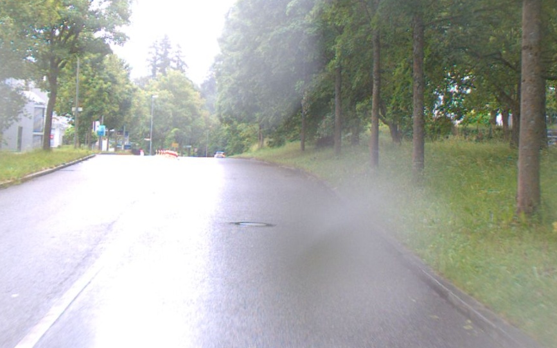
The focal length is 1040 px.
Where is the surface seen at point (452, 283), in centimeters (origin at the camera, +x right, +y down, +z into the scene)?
(166, 99, 1004)

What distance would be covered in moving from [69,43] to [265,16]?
496 inches

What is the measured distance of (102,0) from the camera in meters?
51.1

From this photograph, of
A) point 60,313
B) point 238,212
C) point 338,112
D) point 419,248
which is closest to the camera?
point 60,313

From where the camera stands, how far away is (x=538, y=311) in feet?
26.6

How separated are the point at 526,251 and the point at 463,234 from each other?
1448 millimetres

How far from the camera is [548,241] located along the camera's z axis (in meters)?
12.5

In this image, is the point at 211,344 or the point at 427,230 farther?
the point at 427,230

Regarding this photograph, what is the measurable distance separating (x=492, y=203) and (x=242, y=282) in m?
6.48

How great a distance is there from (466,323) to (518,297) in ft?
2.09

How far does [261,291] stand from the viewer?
960 cm

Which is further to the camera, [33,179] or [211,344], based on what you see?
[33,179]

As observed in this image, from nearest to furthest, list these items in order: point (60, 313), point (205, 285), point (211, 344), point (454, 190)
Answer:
point (211, 344) → point (60, 313) → point (205, 285) → point (454, 190)

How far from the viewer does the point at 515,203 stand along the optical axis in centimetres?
1482

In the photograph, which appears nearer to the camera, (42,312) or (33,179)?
(42,312)

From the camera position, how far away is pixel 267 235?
14.8 meters

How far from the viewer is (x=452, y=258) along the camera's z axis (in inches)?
430

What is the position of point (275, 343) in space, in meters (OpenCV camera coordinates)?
(-0.02, 1.14, 7.39)

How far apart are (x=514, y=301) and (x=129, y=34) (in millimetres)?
43648

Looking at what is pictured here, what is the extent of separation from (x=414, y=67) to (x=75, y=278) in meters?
21.0

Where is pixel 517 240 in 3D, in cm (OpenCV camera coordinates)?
(284, 75, 1250)

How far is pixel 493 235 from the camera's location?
13.4 metres

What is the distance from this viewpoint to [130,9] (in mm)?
50834
